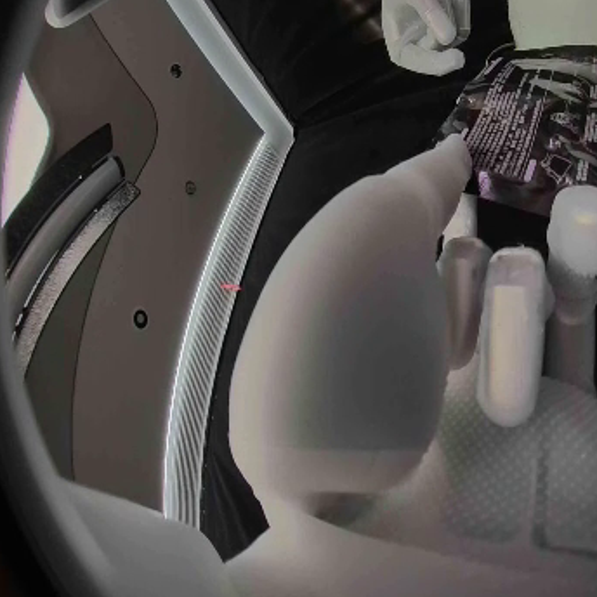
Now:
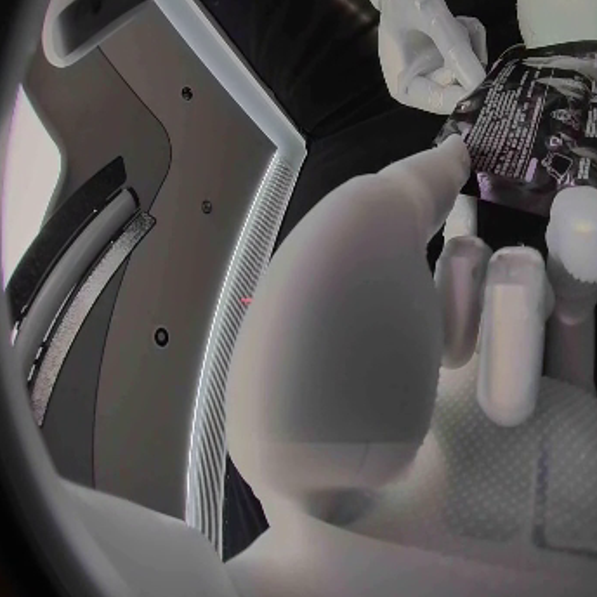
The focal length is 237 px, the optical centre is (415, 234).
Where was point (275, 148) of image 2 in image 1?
[261, 133]
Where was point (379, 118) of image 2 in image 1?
[367, 110]
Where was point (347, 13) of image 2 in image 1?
[343, 2]
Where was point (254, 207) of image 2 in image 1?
[238, 191]
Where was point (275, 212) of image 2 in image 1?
[259, 197]
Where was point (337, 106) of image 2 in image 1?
[326, 95]
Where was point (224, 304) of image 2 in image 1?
[204, 288]
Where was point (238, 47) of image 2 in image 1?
[230, 29]
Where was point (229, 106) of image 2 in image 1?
[218, 87]
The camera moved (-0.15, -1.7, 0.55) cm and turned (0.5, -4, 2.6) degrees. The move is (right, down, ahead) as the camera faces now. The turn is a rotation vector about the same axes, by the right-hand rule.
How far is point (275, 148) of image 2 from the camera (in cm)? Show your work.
Same point in image 1: (261, 133)
Lens distortion: too large to triangulate
Estimated depth ≈ 145.1 cm
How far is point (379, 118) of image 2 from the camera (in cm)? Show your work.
Same point in image 1: (367, 110)
Lens distortion: too large to triangulate
Estimated depth ≈ 131.9 cm
